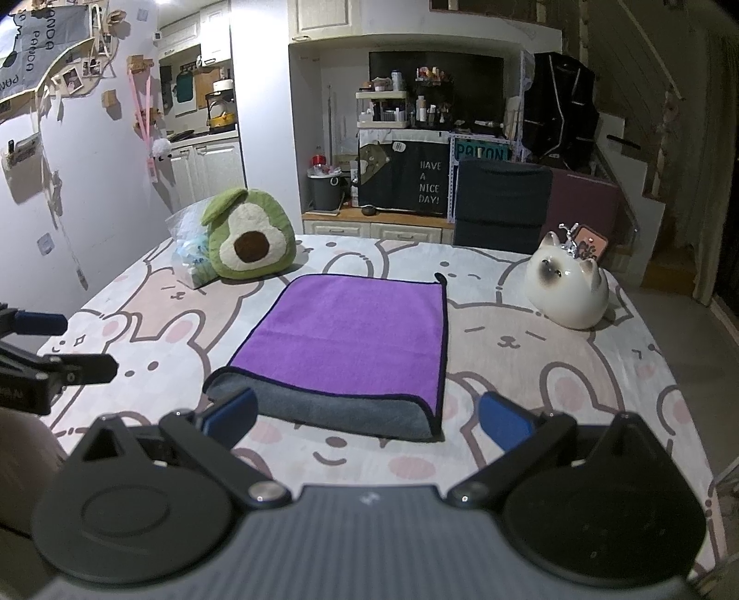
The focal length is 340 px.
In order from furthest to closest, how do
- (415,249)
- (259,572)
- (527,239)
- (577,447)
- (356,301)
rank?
1. (527,239)
2. (415,249)
3. (356,301)
4. (577,447)
5. (259,572)

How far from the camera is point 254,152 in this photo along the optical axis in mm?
2159

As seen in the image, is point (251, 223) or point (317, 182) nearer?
point (251, 223)

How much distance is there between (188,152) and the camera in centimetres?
224.6

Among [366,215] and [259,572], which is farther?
[366,215]

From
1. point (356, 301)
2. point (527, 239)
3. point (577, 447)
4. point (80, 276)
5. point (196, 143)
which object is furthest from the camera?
point (196, 143)

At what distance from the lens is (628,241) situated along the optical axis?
187.9 cm

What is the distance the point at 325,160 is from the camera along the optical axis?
2366mm

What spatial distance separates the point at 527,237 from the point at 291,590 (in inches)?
57.82

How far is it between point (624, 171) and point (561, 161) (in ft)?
1.586

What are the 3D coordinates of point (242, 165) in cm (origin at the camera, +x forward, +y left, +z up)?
(226.0, 94.6, 109.5)

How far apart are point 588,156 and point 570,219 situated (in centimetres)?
44.8

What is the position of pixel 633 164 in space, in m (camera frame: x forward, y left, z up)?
(1.564, -1.701, 0.959)

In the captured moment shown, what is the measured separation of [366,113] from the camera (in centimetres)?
198.7

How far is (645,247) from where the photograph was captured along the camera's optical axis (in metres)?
1.855

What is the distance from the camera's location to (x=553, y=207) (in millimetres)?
1676

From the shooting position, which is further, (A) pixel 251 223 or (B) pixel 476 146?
(B) pixel 476 146

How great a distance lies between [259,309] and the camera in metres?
0.576

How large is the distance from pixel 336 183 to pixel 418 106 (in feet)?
2.642

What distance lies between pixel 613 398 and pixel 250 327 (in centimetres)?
56.6

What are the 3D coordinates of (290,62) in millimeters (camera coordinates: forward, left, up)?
(1752, 514, 1635)

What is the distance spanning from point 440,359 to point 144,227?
121.3 centimetres

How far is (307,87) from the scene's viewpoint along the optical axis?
2035 millimetres
